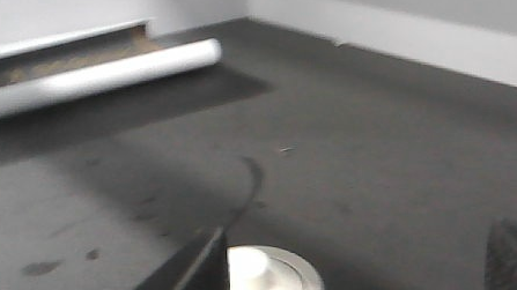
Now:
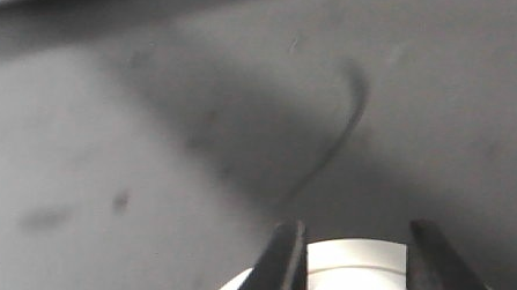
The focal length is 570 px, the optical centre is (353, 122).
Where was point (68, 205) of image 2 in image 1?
[55, 261]
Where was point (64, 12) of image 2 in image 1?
[24, 131]
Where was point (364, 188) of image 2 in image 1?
[259, 238]
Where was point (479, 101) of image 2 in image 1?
[338, 179]
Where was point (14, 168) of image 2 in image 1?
[10, 241]
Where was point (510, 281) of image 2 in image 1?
[347, 282]
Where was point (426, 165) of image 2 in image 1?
[300, 221]
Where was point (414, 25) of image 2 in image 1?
[297, 131]
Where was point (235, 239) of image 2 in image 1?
hidden
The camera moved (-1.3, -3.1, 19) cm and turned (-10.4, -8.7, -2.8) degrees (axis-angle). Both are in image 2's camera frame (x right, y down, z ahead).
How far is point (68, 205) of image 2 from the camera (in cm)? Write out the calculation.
Match in image 1: (55, 261)
Lens distortion: small
With the camera's turn undone = (55, 261) rotated by (10.4, 8.7, 2.8) degrees = (160, 138)
Shift in x = 160 − 68 = 92 px
Pixels from centre = 160 − 353 = -193 px
Depth = (focal length × move right − pixels from centre × move ahead) / shift = (570 × (-1.3) − (-193) × 19) / 92 = (-741 − (-3667)) / 92 = 2926 / 92 = 31.8 cm
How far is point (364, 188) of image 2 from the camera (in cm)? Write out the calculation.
Match in image 1: (259, 238)
Lens distortion: small
With the camera's turn undone = (259, 238) rotated by (10.4, 8.7, 2.8) degrees = (345, 130)
Shift in y = 130 − 188 = -58 px
Pixels from centre = 130 − 122 = 8 px
Depth = (focal length × move down − pixels from centre × move ahead) / shift = (570 × (-3.1) − 8 × 19) / (-58) = (-1767 − 152) / (-58) = -1919 / (-58) = 33.1 cm
